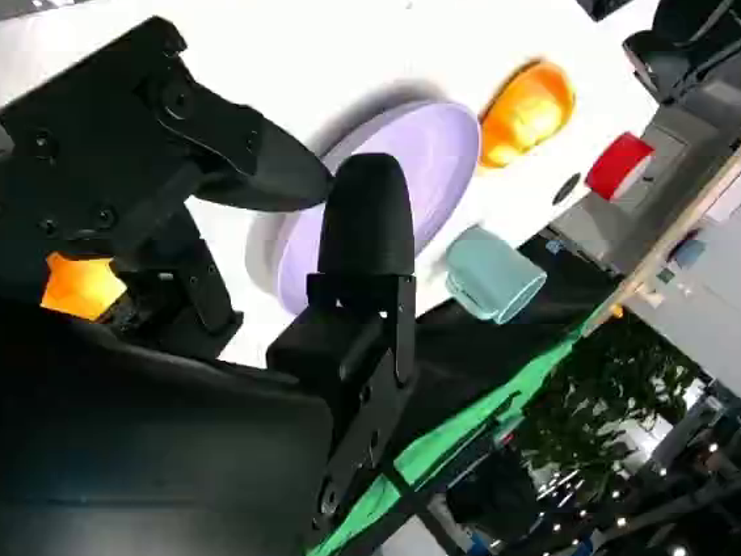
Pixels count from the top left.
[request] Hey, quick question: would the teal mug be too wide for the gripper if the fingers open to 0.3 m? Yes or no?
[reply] No
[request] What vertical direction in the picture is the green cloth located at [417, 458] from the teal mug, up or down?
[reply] Down
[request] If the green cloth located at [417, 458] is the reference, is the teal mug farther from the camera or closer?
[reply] Closer
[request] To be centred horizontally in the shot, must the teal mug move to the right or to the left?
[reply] Left
